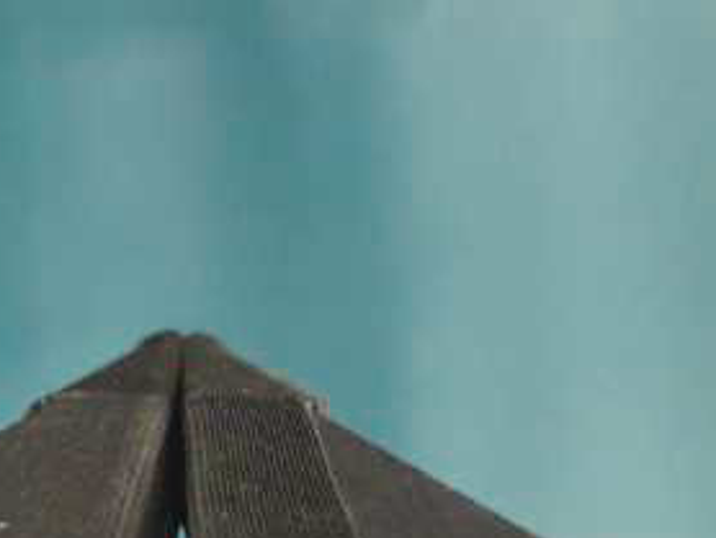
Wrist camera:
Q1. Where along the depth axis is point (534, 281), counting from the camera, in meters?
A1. 0.274 meters

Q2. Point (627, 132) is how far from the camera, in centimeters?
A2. 27.9 centimeters

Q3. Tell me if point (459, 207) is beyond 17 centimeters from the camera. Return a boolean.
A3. true

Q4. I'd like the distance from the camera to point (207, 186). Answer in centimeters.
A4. 27.3 centimeters

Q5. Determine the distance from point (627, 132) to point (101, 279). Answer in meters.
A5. 0.091 meters

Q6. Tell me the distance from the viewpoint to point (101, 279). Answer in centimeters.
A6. 27.0 centimeters

